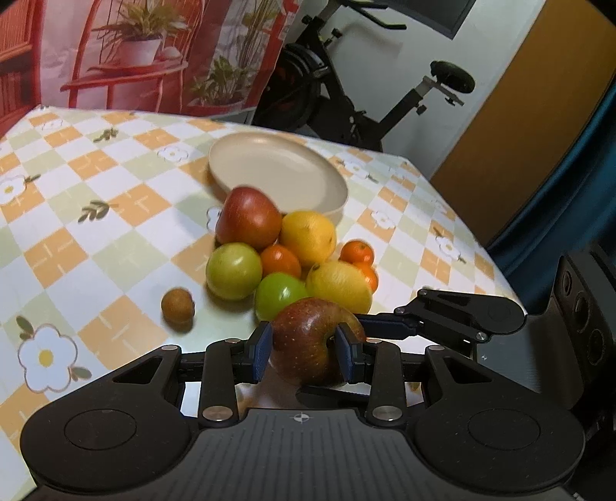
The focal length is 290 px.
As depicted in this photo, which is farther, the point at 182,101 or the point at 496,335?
the point at 182,101

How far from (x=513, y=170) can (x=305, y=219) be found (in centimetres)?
85.5

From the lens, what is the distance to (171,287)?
230 mm

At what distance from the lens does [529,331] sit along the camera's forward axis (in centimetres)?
14.1

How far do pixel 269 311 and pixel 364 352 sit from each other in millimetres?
117

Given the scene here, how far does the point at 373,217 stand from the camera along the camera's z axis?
1.378 feet

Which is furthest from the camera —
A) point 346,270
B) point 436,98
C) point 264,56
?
point 436,98

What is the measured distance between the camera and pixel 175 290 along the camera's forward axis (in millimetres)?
204

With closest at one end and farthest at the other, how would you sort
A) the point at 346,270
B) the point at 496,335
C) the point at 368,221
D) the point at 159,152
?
the point at 496,335
the point at 346,270
the point at 159,152
the point at 368,221

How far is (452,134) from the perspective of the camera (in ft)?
4.046

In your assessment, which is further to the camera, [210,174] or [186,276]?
[210,174]

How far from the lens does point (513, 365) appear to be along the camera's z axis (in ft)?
0.418

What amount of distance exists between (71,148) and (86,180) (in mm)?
95

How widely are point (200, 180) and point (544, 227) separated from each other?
0.957m

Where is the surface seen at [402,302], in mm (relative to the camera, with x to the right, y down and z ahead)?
(119, 49, 324)

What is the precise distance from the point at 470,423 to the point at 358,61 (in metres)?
1.654

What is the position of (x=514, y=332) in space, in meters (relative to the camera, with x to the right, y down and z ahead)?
(0.139, 0.047, 0.147)

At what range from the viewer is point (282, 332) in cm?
15.7

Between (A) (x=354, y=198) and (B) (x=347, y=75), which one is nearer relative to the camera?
(A) (x=354, y=198)

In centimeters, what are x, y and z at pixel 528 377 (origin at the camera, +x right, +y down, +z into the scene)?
(12.8, 6.6, 11.4)

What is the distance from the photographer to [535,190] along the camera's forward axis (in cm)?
69.4

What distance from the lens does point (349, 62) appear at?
4.209ft

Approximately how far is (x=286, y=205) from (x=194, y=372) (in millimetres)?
286
